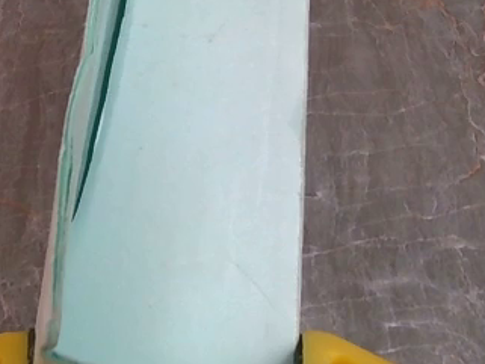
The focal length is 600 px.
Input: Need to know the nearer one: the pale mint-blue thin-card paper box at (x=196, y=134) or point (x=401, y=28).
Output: The pale mint-blue thin-card paper box at (x=196, y=134).
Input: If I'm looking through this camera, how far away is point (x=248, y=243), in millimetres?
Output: Roughly 97 millimeters.
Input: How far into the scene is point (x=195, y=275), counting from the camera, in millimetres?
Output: Roughly 93 millimeters.
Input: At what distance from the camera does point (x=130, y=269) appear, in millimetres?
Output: Roughly 93 millimeters.
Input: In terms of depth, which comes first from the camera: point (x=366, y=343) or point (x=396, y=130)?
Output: Point (x=366, y=343).
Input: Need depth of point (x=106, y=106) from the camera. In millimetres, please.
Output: Roughly 108 millimeters.
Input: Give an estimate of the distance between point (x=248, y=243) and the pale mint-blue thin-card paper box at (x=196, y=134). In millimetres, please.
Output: Roughly 22 millimeters.
